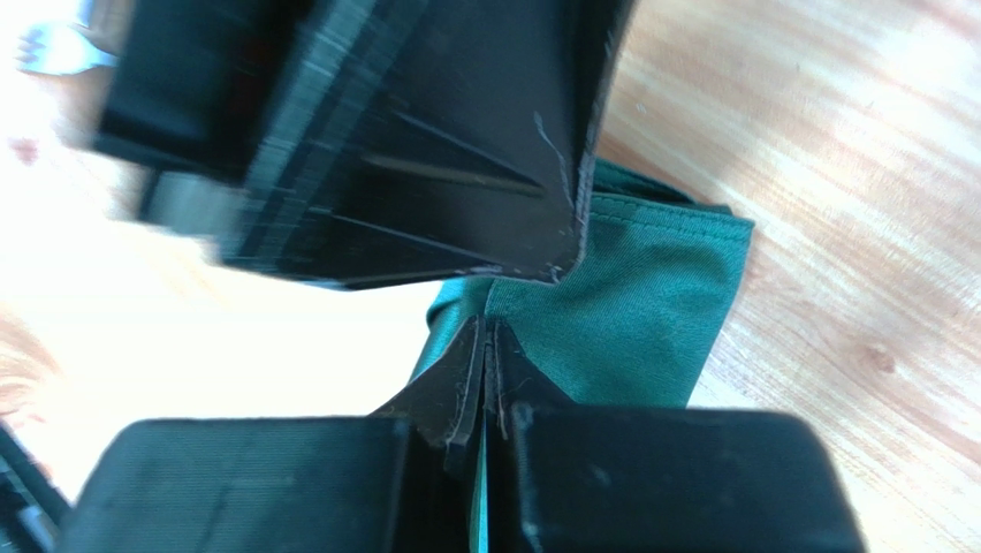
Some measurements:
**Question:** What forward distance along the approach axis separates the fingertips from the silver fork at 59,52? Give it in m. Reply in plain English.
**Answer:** The remaining forward travel before the fingers are even with the silver fork at 59,52 is 0.14 m.

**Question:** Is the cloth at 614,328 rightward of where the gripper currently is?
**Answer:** Yes

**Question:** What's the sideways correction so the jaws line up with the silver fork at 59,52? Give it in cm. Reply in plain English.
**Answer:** Measured sideways from the fingers, the position of the silver fork at 59,52 is 20 cm to the left.

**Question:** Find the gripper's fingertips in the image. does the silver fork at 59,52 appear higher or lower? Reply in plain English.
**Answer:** The silver fork at 59,52 is higher in the image.

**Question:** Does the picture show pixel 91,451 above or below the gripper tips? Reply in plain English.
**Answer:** Pixel 91,451 appears below the gripper tips in the picture.

